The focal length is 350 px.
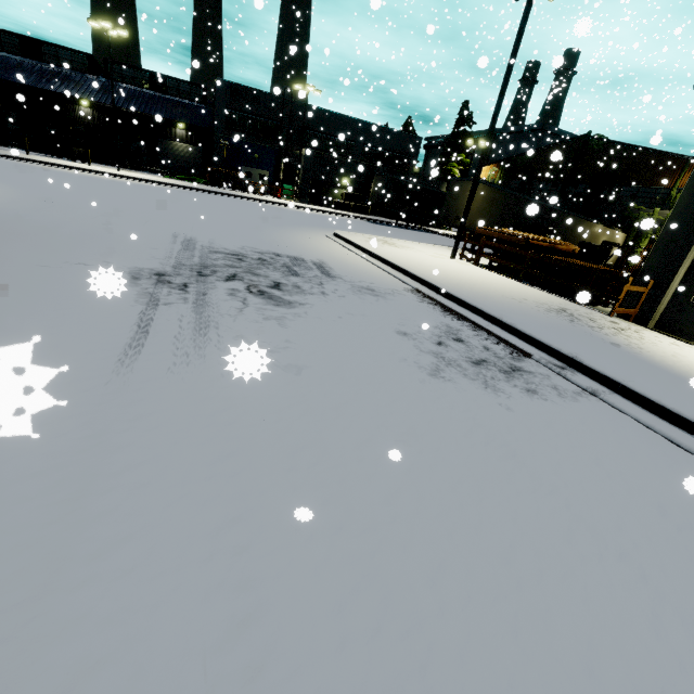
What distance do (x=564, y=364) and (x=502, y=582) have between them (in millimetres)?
4998

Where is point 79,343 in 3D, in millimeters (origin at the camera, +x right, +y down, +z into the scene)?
(-3120, -44, 4051)

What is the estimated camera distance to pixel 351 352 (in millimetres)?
5184

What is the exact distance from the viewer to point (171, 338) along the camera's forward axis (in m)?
4.57

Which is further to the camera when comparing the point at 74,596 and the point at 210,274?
the point at 210,274

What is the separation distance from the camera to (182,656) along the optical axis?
5.47 ft

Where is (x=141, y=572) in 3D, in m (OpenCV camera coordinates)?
(-1.17, 1.28, 1.98)

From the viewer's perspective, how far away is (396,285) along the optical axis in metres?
9.99

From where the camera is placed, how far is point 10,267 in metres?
5.85

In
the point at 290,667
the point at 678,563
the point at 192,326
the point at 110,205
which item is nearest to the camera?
the point at 290,667

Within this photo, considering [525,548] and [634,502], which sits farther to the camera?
[634,502]

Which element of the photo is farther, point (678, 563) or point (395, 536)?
point (678, 563)

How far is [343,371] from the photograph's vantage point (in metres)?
4.60

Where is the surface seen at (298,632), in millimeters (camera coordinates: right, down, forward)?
(-257, 1519, 1845)

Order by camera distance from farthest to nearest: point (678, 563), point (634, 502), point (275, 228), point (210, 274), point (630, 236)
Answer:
1. point (630, 236)
2. point (275, 228)
3. point (210, 274)
4. point (634, 502)
5. point (678, 563)

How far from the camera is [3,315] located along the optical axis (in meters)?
4.34

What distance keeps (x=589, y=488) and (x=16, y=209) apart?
14552 mm

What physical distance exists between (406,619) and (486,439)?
221 cm

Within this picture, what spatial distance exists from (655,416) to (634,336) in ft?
14.9

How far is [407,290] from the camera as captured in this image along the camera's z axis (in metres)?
9.73

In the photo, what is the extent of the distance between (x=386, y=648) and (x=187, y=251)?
9530mm

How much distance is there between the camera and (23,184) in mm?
14516

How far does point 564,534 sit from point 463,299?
659cm
